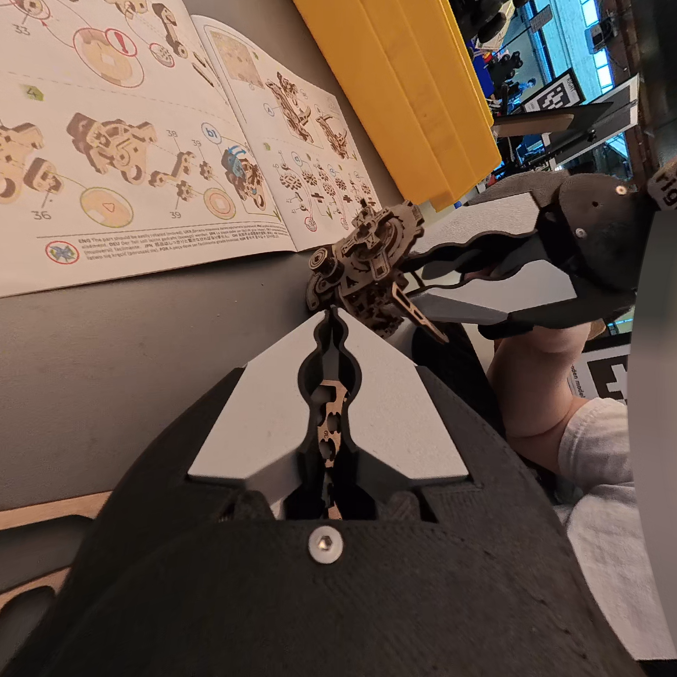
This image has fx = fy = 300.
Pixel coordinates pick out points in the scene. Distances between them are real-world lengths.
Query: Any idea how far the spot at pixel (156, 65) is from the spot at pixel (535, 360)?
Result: roughly 33.1 centimetres
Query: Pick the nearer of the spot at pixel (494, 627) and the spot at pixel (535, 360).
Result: the spot at pixel (494, 627)
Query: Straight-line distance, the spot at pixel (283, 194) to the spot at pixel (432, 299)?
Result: roughly 10.9 centimetres
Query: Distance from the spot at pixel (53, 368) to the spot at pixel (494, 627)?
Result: roughly 11.6 centimetres
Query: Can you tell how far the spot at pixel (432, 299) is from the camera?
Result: roughly 15.4 centimetres
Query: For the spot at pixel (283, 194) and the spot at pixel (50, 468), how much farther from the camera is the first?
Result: roughly 10.3 centimetres
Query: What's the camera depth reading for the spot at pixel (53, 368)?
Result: roughly 8.3 centimetres
